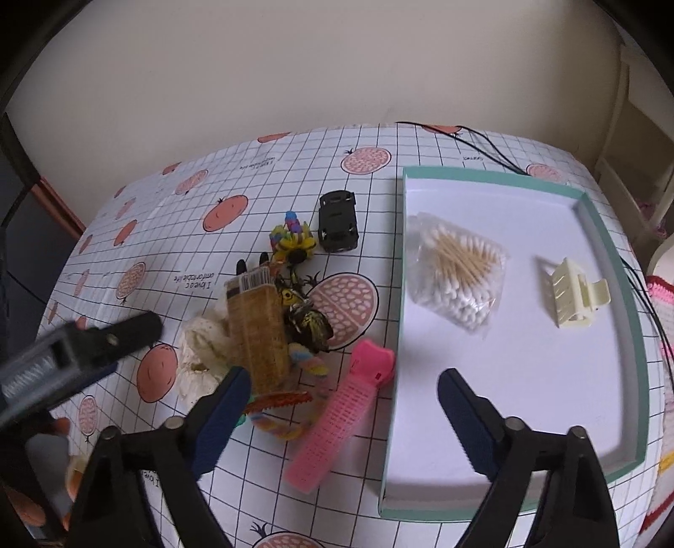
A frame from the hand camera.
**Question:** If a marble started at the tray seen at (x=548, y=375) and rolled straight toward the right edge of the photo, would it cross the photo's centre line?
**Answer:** no

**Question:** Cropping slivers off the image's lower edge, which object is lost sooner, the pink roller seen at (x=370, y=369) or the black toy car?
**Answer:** the pink roller

